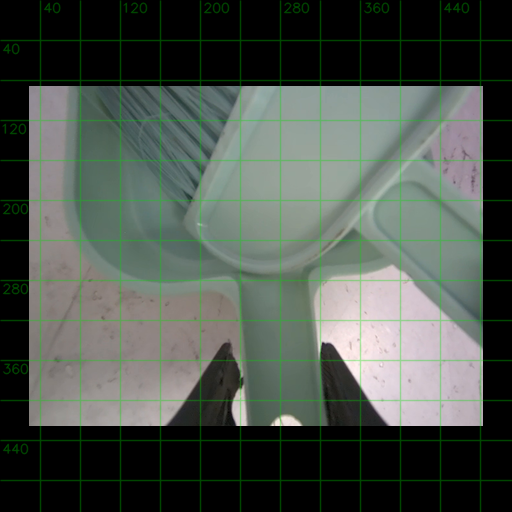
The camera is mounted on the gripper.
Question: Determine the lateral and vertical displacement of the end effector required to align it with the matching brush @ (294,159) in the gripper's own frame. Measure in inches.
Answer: right by 0 inches, up by 3 inches

